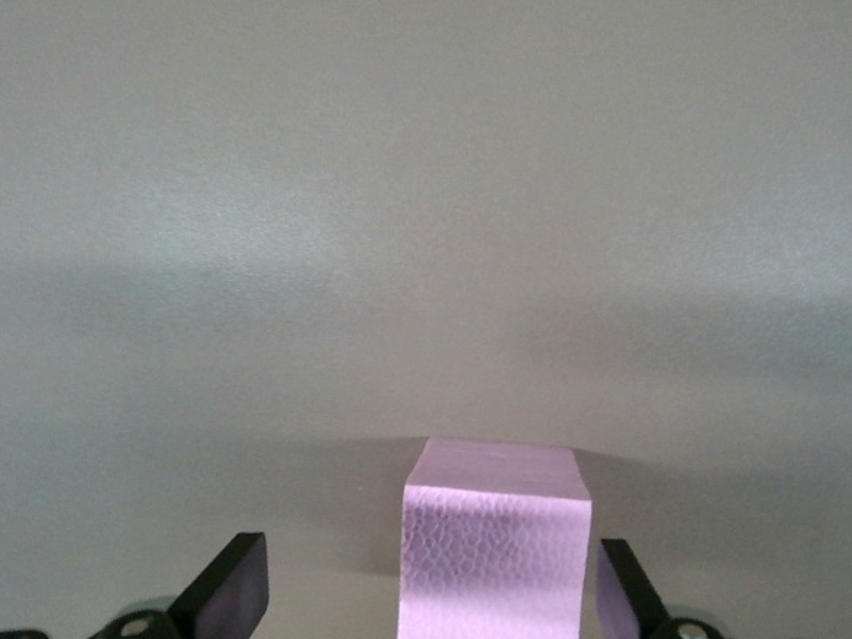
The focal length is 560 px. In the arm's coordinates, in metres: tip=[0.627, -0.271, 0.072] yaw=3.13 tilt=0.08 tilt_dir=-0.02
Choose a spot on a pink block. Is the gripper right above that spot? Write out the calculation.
Pink block: at (496, 558)
Going straight down, the gripper lands at: (439, 545)
Error right in the image ≈ 0.018 m
Error up in the image ≈ -0.004 m
Image right, in the arm's axes = (cos(yaw), sin(yaw)) = (cos(3.13), sin(3.13)) = (-1.000, 0.012)
Image up, in the arm's axes = (-sin(yaw), cos(yaw)) = (-0.012, -1.000)
Move = error right · image right + error up · image up = 0.018 · (-1.000, 0.012) + (-0.004) · (-0.012, -1.000) = (-0.018, 0.004) m
Target = tip + move = (0.627, -0.271) + (-0.018, 0.004) = (0.609, -0.267) m
Distance to move = √((-0.018)² + 0.004²) = 0.018 m
Lined up (within 0.02 m)? 0.018 < 0.02, so yes
